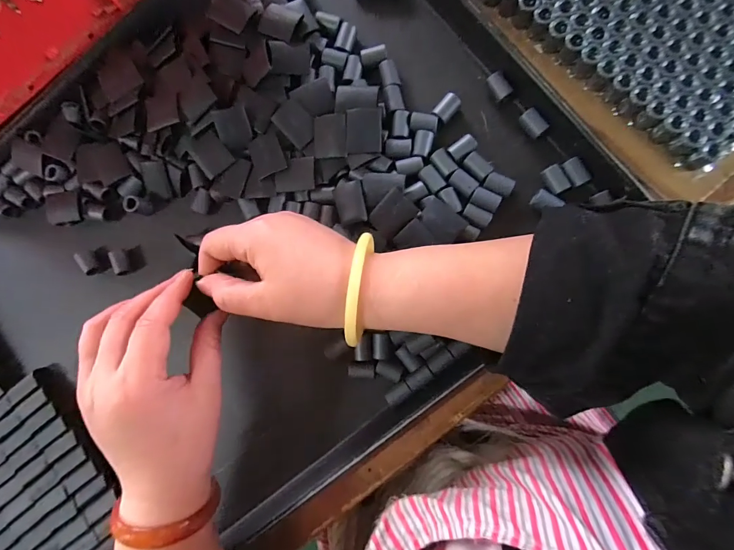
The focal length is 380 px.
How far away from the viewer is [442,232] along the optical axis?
0.888ft

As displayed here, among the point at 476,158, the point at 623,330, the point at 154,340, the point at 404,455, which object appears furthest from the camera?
the point at 404,455

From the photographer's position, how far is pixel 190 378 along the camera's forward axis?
0.237 meters

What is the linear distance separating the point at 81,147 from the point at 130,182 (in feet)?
0.164

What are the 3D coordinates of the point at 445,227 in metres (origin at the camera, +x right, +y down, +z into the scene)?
(0.056, -0.034, 0.272)

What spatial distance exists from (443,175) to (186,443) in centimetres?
24.4

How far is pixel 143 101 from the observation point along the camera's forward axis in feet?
0.985

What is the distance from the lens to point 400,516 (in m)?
0.237

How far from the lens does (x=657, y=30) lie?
0.252 m

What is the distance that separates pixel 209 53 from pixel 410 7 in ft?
0.536

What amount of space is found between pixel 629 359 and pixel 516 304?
6.0 centimetres

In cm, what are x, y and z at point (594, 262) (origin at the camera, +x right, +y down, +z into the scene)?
(11.5, -0.6, 19.2)

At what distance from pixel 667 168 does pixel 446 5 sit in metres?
0.205

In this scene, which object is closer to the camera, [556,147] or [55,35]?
[556,147]

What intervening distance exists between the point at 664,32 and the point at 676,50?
0.014 meters

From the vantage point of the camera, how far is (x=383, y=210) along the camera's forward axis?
278mm

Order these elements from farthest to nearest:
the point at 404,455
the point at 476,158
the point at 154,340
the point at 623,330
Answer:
the point at 404,455
the point at 476,158
the point at 154,340
the point at 623,330

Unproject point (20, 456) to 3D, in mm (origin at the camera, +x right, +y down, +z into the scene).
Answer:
(-295, 155, 323)

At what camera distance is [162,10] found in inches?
12.03

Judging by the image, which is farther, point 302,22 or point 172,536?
point 302,22

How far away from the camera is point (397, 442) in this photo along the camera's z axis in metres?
0.311

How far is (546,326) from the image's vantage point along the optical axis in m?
0.196

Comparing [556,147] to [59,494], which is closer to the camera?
[556,147]
